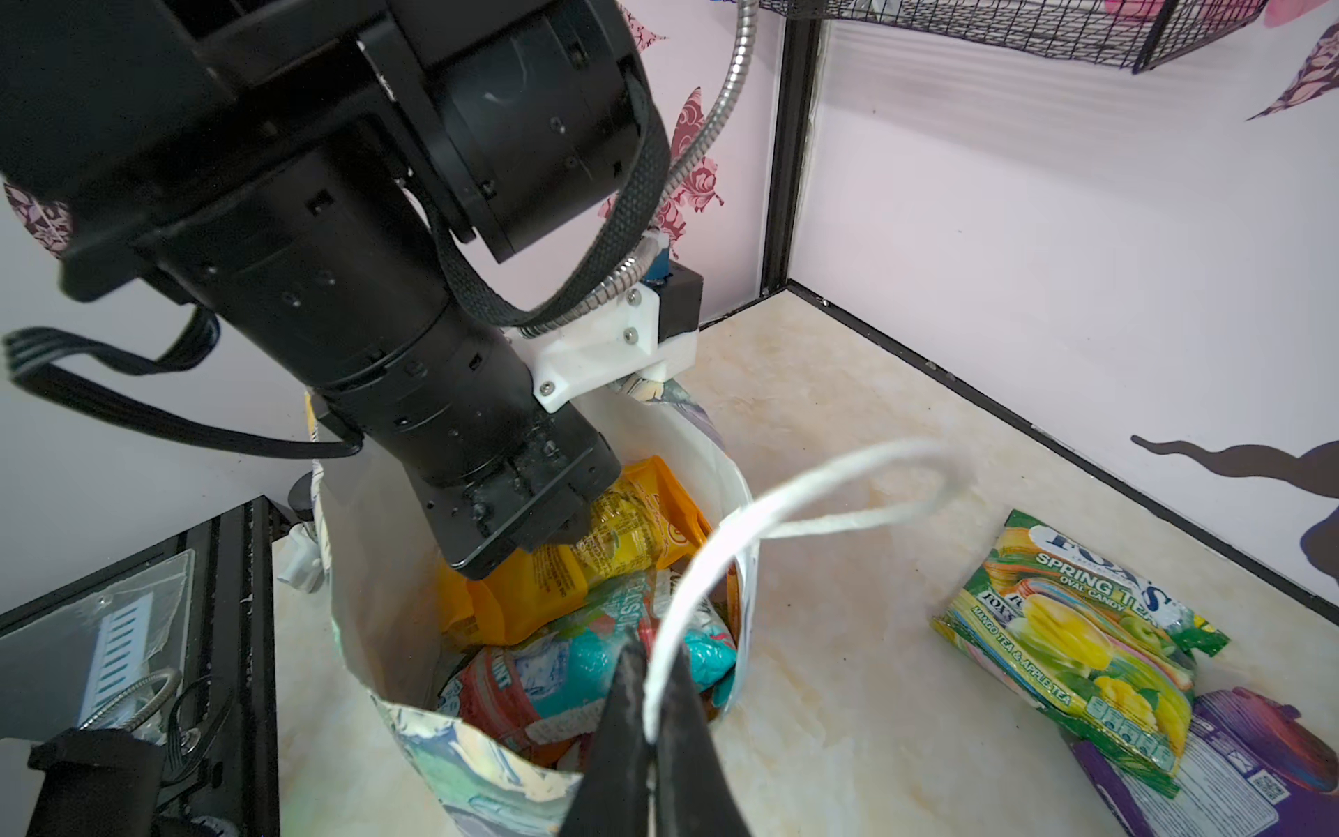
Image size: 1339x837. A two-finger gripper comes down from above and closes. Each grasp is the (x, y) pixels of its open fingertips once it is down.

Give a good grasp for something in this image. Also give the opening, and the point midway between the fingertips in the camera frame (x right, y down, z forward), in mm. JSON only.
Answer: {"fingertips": [[882, 503], [912, 534]], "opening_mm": 35, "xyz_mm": [227, 104, 429]}

